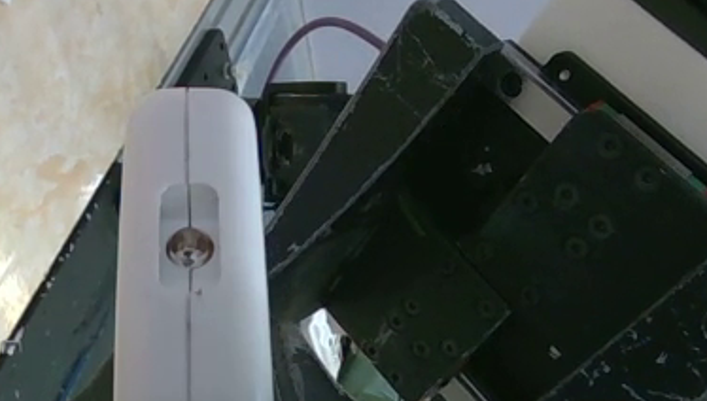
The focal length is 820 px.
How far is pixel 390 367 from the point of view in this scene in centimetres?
22.5

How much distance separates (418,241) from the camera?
215 mm

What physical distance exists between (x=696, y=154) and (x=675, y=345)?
0.043 m

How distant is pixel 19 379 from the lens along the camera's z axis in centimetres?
41.8

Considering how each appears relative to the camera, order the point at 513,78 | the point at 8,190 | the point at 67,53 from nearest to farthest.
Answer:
1. the point at 513,78
2. the point at 8,190
3. the point at 67,53

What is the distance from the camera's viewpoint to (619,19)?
0.187m

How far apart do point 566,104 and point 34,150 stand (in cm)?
31.8

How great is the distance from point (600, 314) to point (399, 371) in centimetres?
5.6

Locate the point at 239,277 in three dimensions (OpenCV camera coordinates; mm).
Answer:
(-12, 8, 87)

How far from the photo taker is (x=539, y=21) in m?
0.200

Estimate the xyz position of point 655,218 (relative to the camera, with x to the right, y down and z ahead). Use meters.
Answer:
(0.061, 0.004, 0.182)

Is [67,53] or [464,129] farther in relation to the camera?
[67,53]

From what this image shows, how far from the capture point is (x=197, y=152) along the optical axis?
0.094 metres

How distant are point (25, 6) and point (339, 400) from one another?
36.4 cm

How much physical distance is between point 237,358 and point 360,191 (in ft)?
0.362

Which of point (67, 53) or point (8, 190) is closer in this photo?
point (8, 190)

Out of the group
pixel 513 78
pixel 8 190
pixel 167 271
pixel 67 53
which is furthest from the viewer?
pixel 67 53

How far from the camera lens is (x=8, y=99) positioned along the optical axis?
398 mm

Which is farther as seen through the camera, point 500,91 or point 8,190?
point 8,190

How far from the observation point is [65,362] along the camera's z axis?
0.459 meters

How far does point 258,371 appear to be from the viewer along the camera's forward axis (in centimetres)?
8.3

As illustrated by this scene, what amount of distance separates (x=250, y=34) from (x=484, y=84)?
1.828 ft

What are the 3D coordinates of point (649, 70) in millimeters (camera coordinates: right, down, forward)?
(61, -27, 186)
